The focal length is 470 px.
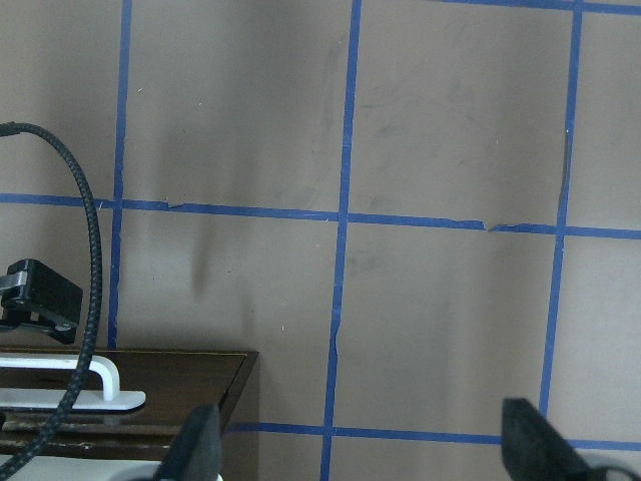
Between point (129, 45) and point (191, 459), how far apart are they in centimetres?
49.5

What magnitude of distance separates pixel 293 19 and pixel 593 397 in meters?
0.531

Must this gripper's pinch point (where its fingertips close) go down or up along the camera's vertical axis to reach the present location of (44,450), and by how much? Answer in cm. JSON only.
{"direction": "down", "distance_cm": 8.5}

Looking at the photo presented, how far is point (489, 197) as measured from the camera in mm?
508

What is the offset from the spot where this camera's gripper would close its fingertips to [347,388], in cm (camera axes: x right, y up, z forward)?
(1.5, -10.7, 35.9)

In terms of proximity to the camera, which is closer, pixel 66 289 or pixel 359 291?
pixel 66 289

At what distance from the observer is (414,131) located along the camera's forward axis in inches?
19.85

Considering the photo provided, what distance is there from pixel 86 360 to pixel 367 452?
33.2 cm

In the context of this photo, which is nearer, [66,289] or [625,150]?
[66,289]

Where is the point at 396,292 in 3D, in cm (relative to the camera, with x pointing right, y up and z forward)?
(8.1, -5.7, 51.4)

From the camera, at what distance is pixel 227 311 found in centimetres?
51.4

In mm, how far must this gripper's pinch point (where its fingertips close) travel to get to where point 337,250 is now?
354

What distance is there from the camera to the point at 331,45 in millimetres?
499

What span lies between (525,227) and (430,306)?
0.135 metres

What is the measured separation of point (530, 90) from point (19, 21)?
0.554 metres

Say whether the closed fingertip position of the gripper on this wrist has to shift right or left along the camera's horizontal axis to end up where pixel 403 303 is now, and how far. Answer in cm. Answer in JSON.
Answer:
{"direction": "right", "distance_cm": 7.7}

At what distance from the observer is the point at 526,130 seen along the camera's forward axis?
0.505 metres

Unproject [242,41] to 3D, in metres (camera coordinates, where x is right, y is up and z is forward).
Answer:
(-0.085, 0.213, 0.498)

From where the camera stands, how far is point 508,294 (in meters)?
0.514

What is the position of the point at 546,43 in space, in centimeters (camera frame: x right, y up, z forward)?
(24.1, 21.2, 50.0)

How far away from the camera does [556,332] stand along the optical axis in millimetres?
517

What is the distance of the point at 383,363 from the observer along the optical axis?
518 mm

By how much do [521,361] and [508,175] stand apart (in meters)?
0.206

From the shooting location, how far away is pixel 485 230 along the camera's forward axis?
1.675 feet
